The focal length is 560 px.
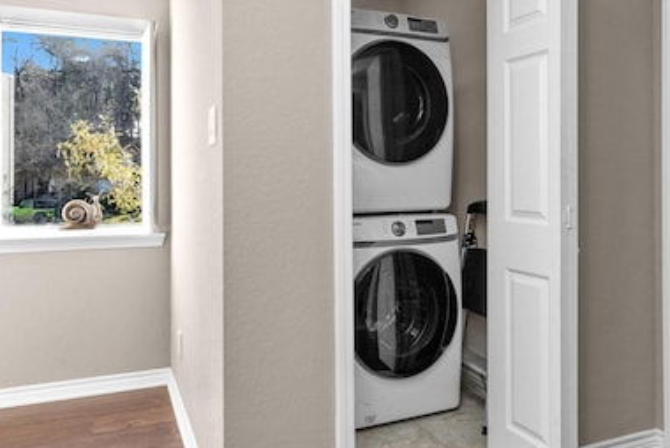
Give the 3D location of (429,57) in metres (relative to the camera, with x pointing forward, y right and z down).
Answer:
(2.81, 0.49, -0.86)

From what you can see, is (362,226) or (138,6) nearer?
(362,226)

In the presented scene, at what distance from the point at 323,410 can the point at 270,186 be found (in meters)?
0.77

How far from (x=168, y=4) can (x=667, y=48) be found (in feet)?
8.77

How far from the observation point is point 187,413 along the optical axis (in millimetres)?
2699

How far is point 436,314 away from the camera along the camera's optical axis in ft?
9.39

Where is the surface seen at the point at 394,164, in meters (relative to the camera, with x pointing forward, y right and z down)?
(2.77, 0.30, -0.30)

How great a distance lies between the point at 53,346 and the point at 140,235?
761 mm

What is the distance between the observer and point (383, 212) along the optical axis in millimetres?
2796

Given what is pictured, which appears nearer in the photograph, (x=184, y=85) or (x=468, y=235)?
(x=184, y=85)

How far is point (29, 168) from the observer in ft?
10.9

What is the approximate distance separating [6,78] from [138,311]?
1.55 meters

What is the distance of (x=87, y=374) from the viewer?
3.29 m

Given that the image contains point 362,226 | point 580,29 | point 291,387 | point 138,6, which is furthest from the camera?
point 138,6

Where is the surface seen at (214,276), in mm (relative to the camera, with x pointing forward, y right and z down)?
(1931, -411, 174)

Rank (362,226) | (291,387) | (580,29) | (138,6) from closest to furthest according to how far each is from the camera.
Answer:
(291,387) → (580,29) → (362,226) → (138,6)

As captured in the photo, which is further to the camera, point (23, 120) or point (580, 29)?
point (23, 120)

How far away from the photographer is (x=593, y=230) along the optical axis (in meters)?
2.34

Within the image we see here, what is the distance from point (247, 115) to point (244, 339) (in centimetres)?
71

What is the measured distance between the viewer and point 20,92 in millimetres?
3279

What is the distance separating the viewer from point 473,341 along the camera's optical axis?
3.33 meters

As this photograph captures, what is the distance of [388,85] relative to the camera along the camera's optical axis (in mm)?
2763

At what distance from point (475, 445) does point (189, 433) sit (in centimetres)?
130
